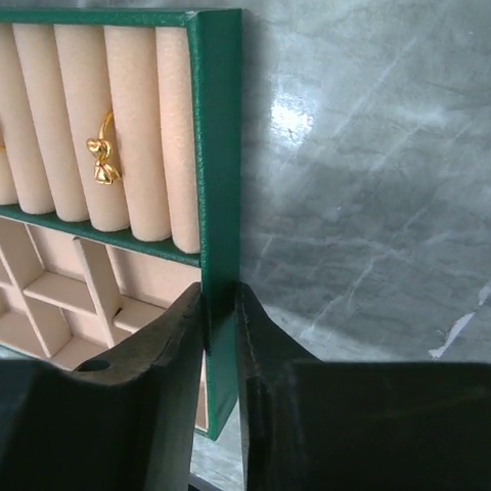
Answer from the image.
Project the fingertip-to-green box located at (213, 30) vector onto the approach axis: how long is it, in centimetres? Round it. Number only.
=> 2
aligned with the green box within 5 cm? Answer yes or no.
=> No.
